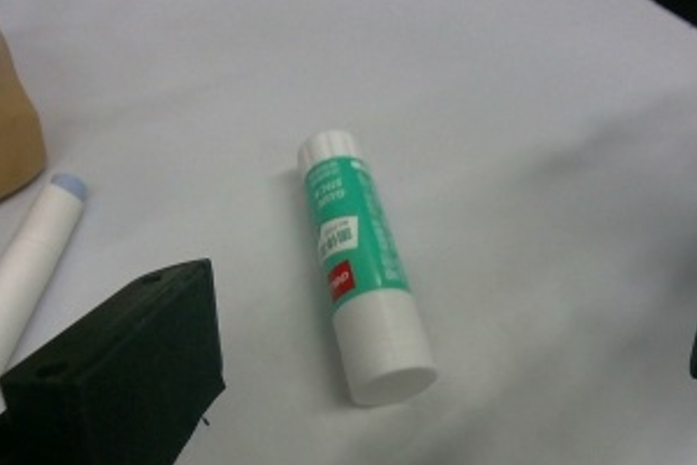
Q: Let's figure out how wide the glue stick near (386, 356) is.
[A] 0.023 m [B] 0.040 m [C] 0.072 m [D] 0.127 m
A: A
